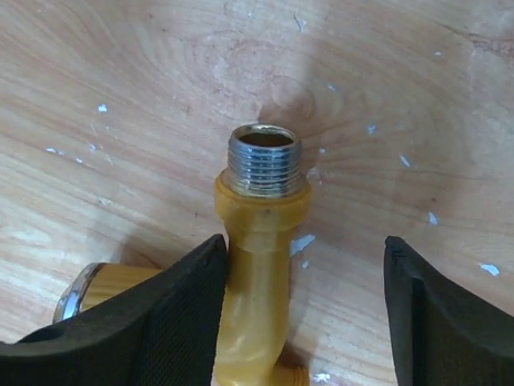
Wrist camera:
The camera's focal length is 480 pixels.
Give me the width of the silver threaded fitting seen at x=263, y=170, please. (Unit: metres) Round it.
0.02 meters
